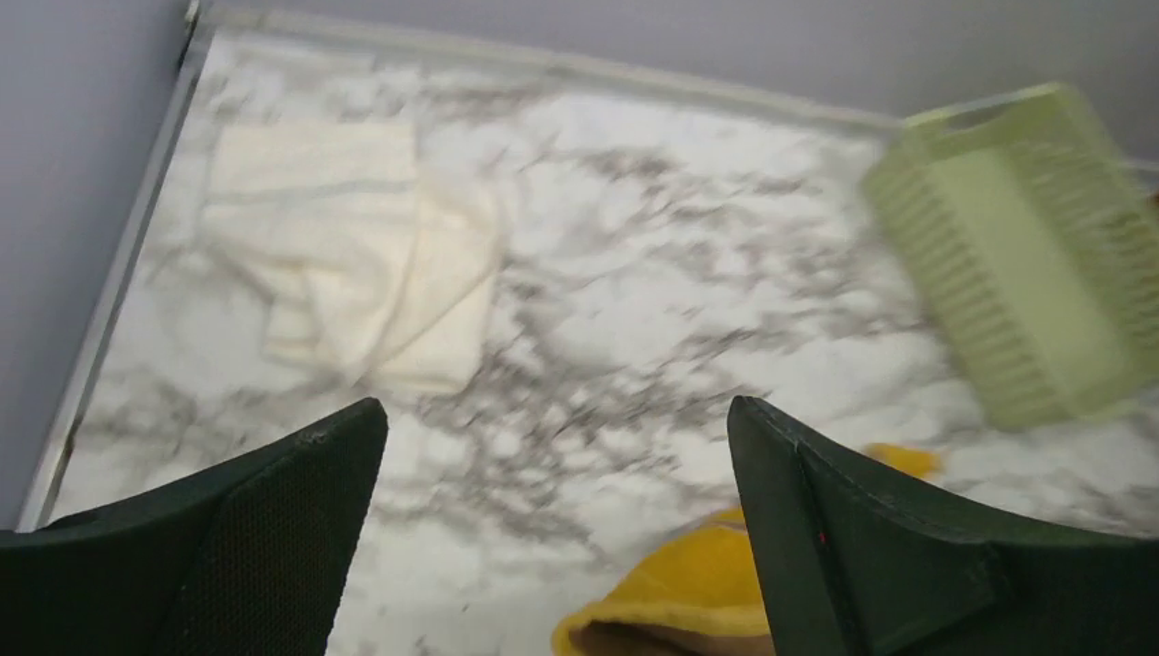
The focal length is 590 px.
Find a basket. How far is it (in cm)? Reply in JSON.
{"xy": [1020, 222], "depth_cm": 61.6}
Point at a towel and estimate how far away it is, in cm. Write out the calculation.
Location: (364, 242)
Edges: (202, 217), (495, 274)
Size in the image = √((495 - 202)² + (274 - 217)²) = 298 px
Real size ≈ 22.7 cm
Distance from the camera = focal length × real size / size in the image = 590 × 22.7 / 298 = 44.9 cm
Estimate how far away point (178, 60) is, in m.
0.524
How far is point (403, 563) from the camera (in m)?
0.411
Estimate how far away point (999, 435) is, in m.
0.533
